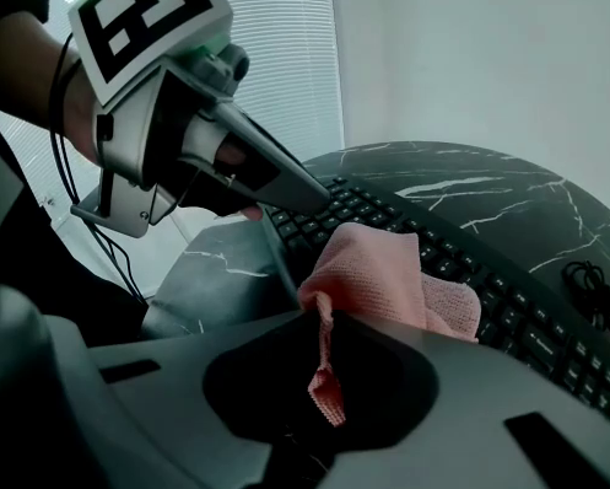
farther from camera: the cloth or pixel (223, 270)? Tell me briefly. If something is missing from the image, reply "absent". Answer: Looks like pixel (223, 270).
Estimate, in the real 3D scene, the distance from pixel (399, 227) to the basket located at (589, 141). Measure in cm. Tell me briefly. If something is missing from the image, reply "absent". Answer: absent
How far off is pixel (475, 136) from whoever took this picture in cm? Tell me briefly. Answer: I'd estimate 49 centimetres.
